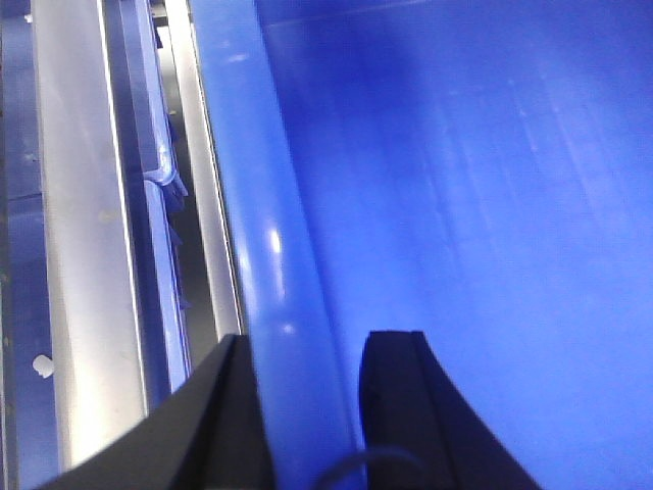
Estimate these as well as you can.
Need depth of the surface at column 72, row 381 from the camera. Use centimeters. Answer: about 20.6 centimeters
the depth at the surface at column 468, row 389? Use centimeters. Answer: about 24.8 centimeters
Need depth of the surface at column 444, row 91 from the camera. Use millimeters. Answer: about 295 millimeters
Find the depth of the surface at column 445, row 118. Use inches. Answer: about 11.4 inches
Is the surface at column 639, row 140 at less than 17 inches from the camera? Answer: yes
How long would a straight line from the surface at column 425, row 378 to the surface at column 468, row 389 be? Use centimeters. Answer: about 17.7 centimeters
